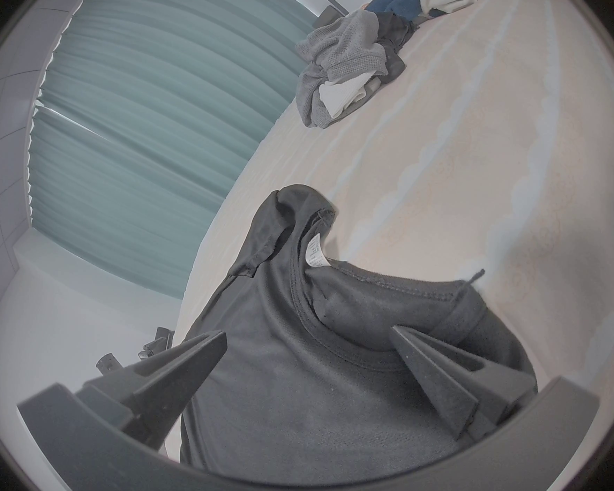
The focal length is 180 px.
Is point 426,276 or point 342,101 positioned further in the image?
point 342,101

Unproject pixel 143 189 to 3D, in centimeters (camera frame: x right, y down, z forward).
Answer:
(-144.9, -49.0, 120.1)

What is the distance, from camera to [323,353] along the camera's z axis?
111 millimetres

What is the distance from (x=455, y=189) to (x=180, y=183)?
174.4 centimetres

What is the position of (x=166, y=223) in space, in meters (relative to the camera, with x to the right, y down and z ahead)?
(-1.367, -0.207, 1.465)

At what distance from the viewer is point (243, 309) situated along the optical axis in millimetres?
234

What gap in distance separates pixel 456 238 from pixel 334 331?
0.095 meters

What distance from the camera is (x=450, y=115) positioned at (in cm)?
10.0

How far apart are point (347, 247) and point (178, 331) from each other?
936mm

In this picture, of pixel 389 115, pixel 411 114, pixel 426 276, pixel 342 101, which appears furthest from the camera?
pixel 342 101

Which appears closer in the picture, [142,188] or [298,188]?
[298,188]

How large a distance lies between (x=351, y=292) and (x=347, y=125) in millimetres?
225

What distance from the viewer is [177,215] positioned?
4.763ft

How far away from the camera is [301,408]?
0.340 ft

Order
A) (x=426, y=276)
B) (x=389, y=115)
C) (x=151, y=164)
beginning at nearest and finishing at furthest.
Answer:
(x=426, y=276) → (x=389, y=115) → (x=151, y=164)

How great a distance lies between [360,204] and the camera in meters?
0.145

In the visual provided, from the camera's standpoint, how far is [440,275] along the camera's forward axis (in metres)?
0.080

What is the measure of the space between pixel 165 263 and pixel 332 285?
7.527 feet

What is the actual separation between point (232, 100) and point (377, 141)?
142.1 cm

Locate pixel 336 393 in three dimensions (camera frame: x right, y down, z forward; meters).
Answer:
(0.018, 0.091, 0.092)

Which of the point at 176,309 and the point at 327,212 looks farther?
the point at 176,309

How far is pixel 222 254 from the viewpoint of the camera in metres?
0.464

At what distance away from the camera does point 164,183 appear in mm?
1240
